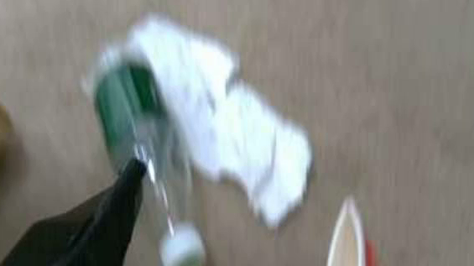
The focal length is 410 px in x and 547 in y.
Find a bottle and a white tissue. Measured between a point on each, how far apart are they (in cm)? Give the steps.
Bottle: pixel (141, 131), depth ~ 32.4 cm
White tissue: pixel (238, 139), depth ~ 35.1 cm
Difference across the image ~ 7.4 cm
Depth difference = 35.1 - 32.4 = 2.7 cm
Total distance = sqrt(difference across the image**2 + depth difference**2) = sqrt(7.4**2 + 2.7**2) = 7.9 cm
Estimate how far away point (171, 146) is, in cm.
33.6
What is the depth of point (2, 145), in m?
0.346
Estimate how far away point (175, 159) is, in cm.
33.7
